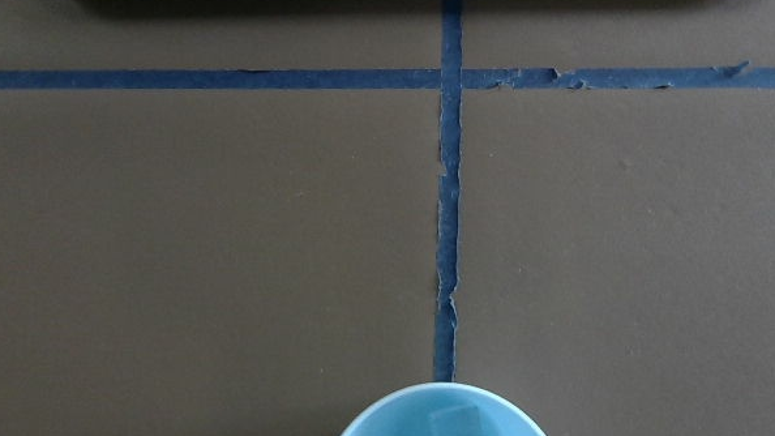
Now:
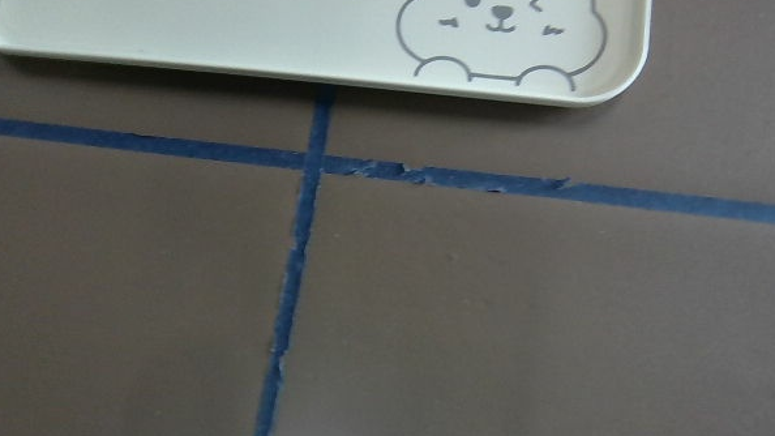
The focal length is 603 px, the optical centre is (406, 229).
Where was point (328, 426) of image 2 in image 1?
[513, 364]
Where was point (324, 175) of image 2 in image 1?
[465, 91]
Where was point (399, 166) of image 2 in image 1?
[550, 72]
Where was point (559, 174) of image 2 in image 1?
[731, 60]
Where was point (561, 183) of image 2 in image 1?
[737, 70]
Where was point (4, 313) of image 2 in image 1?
[125, 284]
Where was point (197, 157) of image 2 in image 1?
[319, 87]
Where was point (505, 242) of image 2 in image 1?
[682, 141]
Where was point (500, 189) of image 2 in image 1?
[668, 85]
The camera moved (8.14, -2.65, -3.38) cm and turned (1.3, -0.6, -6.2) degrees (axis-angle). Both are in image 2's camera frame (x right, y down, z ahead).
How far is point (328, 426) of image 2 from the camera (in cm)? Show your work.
Match in image 1: (513, 364)
Lens distortion: small
With the camera's turn undone = (513, 364) rotated by (-1.3, 0.6, 6.2) degrees = (504, 390)
Parallax in x = 504 - 328 = 176 px
Pixels from centre = 504 - 406 = 98 px
Depth = (focal length * move right - pixels from centre * move ahead) / parallax = (603 * 8.14 - 98 * (-3.38)) / 176 = (4908.42 - (-331.24)) / 176 = 5239.66 / 176 = 29.8 cm
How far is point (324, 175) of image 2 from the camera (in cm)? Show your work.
Match in image 1: (465, 91)
Lens distortion: small
With the camera's turn undone = (465, 91) rotated by (-1.3, 0.6, 6.2) degrees = (485, 113)
Parallax in x = 485 - 324 = 161 px
Pixels from centre = 485 - 406 = 79 px
Depth = (focal length * move right - pixels from centre * move ahead) / parallax = (603 * 8.14 - 79 * (-3.38)) / 161 = (4908.42 - (-267.02)) / 161 = 5175.44 / 161 = 32.1 cm
